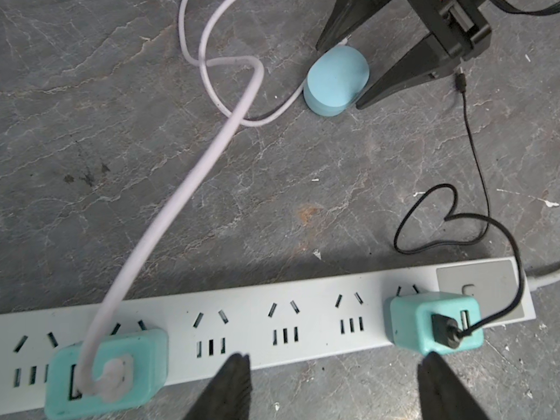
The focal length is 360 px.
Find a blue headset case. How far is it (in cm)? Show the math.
Pixel: (333, 87)
Opposite edges: (309, 107), (362, 54)
Size in pixels = sqrt((362 - 309)^2 + (107 - 54)^2) = 75 px
Physical size: about 6.2 cm
Distance from the camera = focal length * physical size / size in pixels = 360 * 6.2 / 75 = 29.8 cm
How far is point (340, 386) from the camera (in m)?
0.244
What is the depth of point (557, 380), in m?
0.287
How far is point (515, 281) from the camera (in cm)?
27.0
